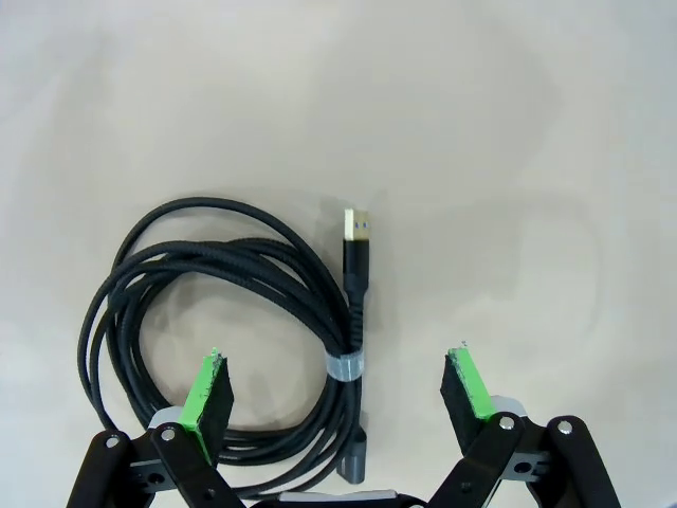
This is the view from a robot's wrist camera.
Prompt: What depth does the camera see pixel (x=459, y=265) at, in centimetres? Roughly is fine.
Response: 17 centimetres.

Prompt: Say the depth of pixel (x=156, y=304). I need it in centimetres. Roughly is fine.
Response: 17 centimetres.

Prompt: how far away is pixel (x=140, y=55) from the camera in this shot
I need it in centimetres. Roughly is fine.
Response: 15 centimetres.

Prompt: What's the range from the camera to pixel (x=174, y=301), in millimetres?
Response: 174 millimetres.

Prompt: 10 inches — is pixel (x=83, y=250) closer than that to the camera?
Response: Yes.

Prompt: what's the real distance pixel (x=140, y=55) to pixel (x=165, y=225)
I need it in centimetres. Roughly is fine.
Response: 9 centimetres.

